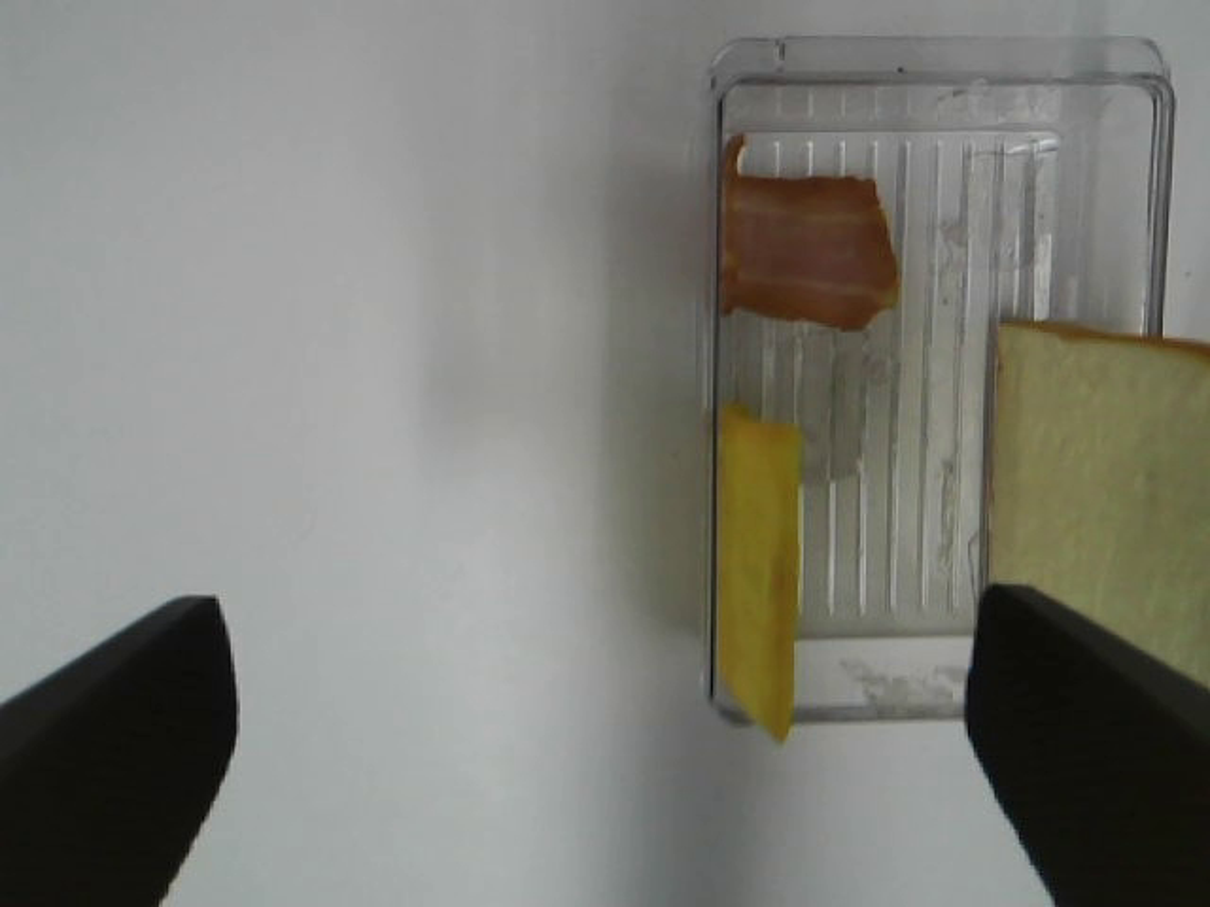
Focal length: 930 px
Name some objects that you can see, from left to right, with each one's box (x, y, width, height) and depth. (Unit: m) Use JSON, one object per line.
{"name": "clear plastic tray", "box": [703, 38, 471, 684], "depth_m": 0.324}
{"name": "yellow cheese slice", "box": [717, 404, 85, 337], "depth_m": 0.254}
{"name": "brown meat slice", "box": [720, 136, 178, 193], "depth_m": 0.320}
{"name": "beige bread slice", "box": [991, 323, 219, 363], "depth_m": 0.269}

